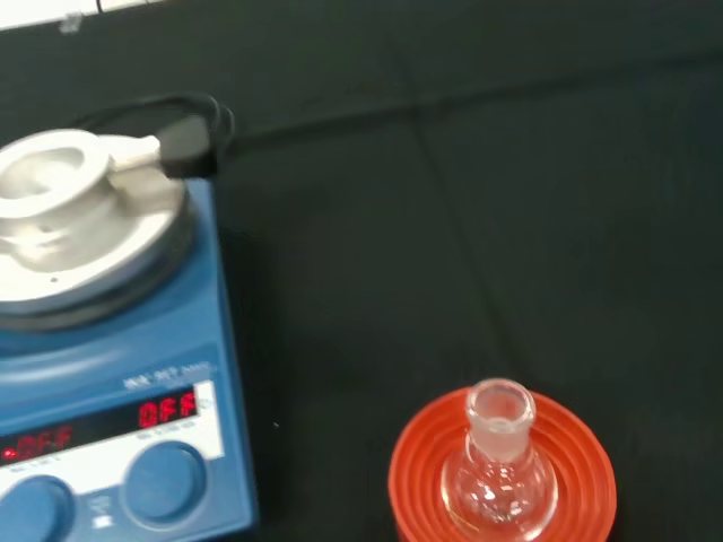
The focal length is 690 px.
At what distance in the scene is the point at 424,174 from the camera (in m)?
0.53

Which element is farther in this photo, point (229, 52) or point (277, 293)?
point (229, 52)

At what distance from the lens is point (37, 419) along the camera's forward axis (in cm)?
34.9

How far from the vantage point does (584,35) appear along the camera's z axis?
0.65 metres

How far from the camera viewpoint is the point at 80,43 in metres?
0.75

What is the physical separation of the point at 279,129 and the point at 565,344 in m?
0.32

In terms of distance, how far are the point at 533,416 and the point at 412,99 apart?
0.40m

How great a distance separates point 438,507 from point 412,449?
0.088 ft

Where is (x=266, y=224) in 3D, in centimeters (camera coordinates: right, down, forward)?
(-7.3, -3.5, 50.7)

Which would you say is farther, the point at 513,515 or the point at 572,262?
the point at 572,262

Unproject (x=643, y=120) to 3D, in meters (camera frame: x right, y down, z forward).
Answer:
(0.219, -0.120, 0.547)

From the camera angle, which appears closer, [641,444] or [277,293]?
[641,444]

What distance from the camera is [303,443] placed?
374 millimetres

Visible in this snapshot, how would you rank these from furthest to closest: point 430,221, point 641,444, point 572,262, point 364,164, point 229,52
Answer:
point 229,52 → point 364,164 → point 430,221 → point 572,262 → point 641,444

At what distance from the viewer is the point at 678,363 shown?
0.39 meters

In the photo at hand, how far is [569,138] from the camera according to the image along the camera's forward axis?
0.54 m

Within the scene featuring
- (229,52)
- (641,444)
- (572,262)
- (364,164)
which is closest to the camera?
(641,444)

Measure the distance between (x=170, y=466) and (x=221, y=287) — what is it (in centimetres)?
11.1

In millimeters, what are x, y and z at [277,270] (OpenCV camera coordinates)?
(-60, -1, 472)

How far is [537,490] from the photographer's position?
0.957 feet

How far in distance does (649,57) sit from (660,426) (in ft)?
1.25

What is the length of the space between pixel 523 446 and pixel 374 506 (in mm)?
104

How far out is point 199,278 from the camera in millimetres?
394
